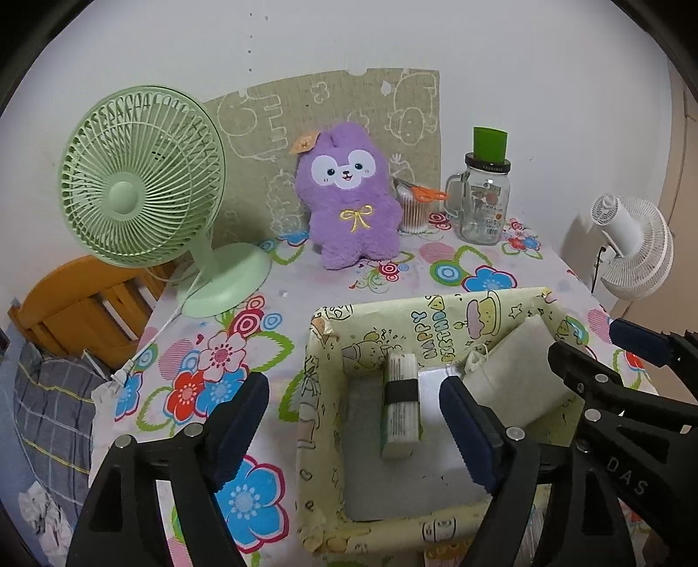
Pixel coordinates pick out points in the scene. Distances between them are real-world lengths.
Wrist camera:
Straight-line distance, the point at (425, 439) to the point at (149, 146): 0.352 metres.
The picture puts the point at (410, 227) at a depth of 0.424 metres.
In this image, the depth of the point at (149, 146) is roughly 0.156 metres.
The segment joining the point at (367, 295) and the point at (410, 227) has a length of 0.166 metres.
